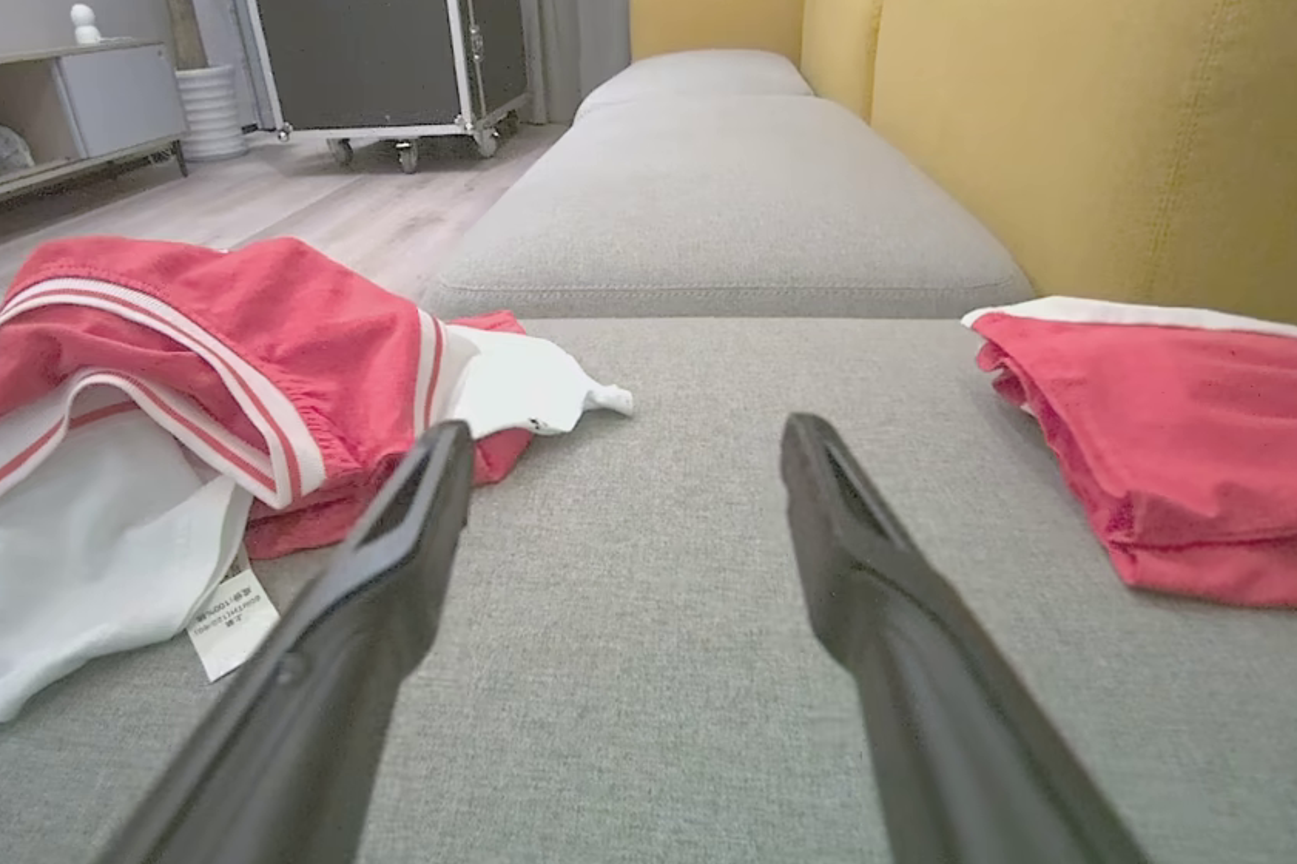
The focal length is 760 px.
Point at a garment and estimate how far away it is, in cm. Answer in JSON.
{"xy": [187, 383], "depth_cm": 26.0}
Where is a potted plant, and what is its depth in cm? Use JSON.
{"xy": [207, 116], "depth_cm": 307.5}
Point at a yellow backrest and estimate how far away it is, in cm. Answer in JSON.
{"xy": [1242, 43], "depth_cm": 48.9}
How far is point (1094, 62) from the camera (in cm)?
61.3
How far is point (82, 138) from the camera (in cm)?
241.1
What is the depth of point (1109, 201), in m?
0.59
